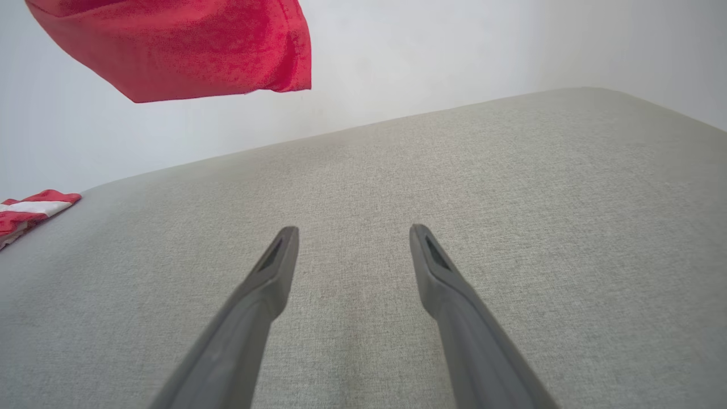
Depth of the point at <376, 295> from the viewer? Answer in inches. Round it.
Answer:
Around 7 inches
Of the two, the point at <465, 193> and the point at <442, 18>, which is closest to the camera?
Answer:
The point at <465, 193>
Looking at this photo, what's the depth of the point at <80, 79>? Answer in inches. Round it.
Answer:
Around 23 inches
